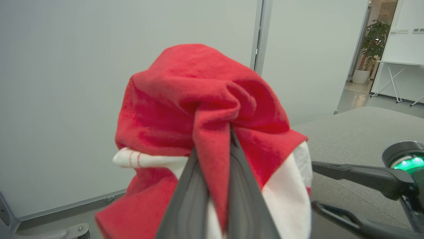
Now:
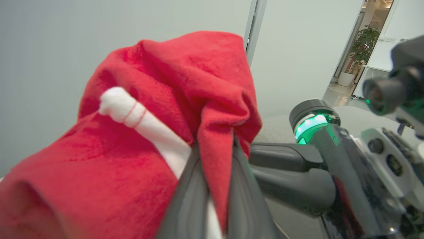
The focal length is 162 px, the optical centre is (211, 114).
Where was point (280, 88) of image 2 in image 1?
[294, 95]
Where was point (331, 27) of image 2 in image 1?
[339, 28]
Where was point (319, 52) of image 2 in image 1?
[329, 55]
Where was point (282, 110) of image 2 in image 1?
[298, 117]
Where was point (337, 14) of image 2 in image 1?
[344, 15]
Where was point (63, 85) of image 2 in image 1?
[85, 117]
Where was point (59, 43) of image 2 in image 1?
[79, 79]
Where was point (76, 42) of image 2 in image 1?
[95, 76]
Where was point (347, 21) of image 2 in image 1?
[355, 20]
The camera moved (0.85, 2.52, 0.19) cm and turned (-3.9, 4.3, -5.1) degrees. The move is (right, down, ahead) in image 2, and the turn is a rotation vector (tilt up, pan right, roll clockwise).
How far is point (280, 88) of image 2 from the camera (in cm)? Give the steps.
Match in image 1: (294, 95)
Lens distortion: small
With the camera's turn undone = (294, 95) rotated by (3.9, -4.3, 5.1) degrees = (282, 91)
Parallax in y = 91 - 88 = 3 px, too small to triangulate
Depth by eye ~ 101.9 cm
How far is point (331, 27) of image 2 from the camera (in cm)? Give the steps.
Match in image 1: (339, 28)
Lens distortion: too large to triangulate
Depth by eye ~ 99.3 cm
